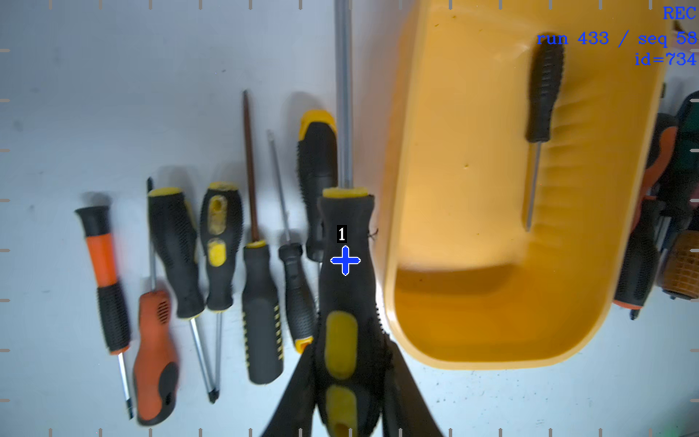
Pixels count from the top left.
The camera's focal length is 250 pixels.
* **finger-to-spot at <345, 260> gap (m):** 0.04
